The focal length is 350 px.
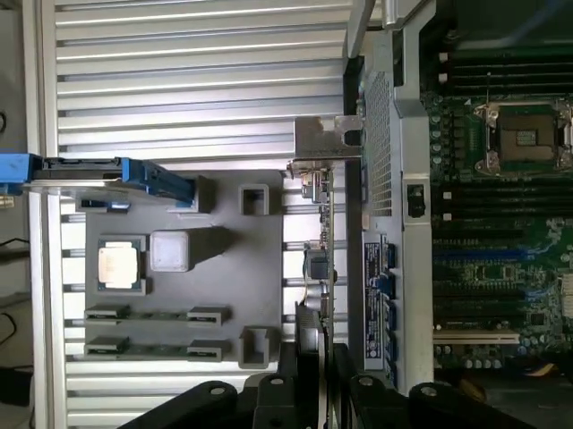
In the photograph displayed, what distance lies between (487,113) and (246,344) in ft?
1.09

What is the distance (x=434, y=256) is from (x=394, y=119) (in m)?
0.18

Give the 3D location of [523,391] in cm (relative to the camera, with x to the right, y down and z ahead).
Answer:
(21.4, 15.6, 31.4)

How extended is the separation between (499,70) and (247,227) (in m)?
0.30

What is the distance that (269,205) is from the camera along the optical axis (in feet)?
1.21

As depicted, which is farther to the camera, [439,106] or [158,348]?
[158,348]

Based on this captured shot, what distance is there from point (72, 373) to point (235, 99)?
0.36 metres

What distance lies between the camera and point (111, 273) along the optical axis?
36.7 centimetres

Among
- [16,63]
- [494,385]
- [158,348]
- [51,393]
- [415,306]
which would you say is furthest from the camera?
[16,63]

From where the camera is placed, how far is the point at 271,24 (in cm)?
38.5

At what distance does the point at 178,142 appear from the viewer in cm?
39.0

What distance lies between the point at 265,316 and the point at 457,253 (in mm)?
206

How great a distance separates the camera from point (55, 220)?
398mm

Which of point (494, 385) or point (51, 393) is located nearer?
point (494, 385)

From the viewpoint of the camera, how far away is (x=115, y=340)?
37.1cm

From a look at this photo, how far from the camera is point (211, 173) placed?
0.38 meters

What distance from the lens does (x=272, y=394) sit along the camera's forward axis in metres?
0.09

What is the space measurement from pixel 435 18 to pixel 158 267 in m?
0.30

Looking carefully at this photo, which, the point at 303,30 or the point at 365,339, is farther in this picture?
the point at 303,30

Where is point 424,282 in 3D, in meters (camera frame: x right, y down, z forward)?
(0.081, 0.037, 0.204)

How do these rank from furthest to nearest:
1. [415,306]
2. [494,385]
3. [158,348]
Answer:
[158,348], [494,385], [415,306]

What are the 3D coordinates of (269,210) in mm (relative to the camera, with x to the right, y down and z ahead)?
(-17, -9, 369)

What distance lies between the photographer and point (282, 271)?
1.235 ft
